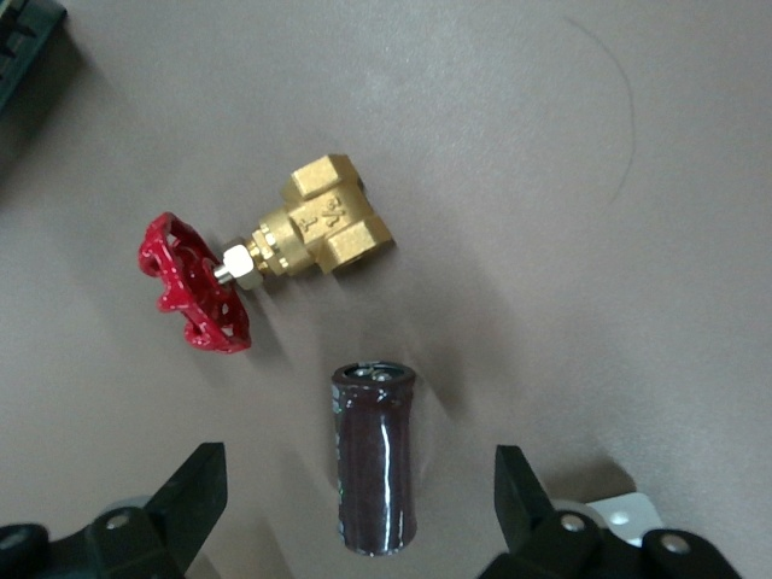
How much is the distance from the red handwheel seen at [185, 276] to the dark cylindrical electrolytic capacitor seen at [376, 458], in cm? 8.6 cm
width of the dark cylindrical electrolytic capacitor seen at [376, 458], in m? 0.026 m
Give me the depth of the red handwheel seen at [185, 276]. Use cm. 14.5 cm
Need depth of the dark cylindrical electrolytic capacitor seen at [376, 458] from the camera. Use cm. 15.7 cm
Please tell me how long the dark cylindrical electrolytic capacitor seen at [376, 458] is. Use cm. 6.6 cm
